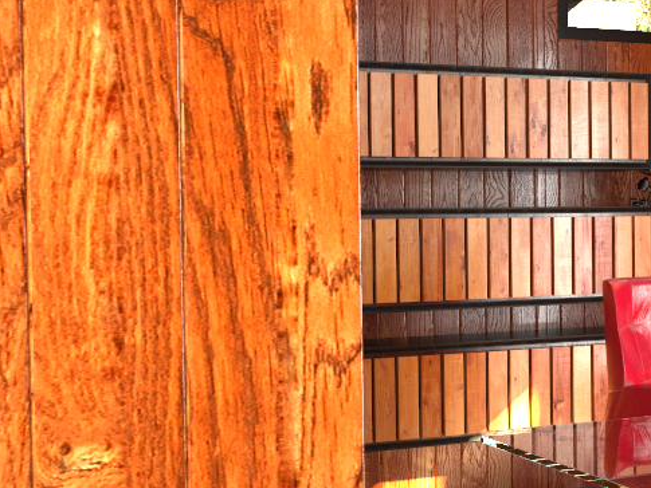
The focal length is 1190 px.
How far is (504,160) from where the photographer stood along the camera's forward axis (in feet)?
15.0

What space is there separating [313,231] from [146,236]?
0.45 feet

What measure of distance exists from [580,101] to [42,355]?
398 cm

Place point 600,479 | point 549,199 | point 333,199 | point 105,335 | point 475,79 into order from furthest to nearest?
1. point 549,199
2. point 475,79
3. point 600,479
4. point 333,199
5. point 105,335

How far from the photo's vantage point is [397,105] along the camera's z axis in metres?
4.40

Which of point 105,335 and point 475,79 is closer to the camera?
point 105,335

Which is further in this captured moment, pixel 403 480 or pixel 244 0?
pixel 403 480

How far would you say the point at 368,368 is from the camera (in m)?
4.37

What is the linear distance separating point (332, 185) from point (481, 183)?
12.9 ft

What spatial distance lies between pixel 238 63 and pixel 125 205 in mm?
147

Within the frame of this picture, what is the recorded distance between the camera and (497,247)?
4538 mm

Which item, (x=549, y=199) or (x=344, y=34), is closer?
(x=344, y=34)

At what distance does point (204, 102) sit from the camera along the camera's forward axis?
97 cm

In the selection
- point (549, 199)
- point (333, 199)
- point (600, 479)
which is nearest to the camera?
point (333, 199)

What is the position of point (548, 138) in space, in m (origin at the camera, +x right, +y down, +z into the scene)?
(0.88, -0.42, 4.64)

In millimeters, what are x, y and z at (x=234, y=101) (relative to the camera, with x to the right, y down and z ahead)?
(-73, -116, 974)

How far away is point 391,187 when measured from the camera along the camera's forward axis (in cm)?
474

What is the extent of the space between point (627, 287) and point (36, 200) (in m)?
3.17

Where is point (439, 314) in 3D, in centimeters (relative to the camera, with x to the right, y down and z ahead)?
(46, 29, 481)

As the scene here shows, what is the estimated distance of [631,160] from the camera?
4767mm

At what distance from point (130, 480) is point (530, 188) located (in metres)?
4.14

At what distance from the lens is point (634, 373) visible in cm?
366

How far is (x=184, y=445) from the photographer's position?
0.96m
